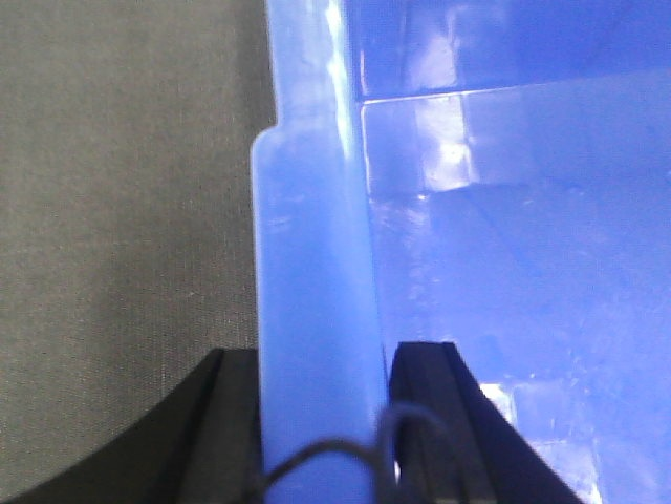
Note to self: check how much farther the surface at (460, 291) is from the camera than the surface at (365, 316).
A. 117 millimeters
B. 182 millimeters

B

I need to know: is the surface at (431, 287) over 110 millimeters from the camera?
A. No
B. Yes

B

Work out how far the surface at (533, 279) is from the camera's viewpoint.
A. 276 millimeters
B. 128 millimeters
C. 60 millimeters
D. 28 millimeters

A

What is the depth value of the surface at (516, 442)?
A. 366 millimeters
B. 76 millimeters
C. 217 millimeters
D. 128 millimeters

B

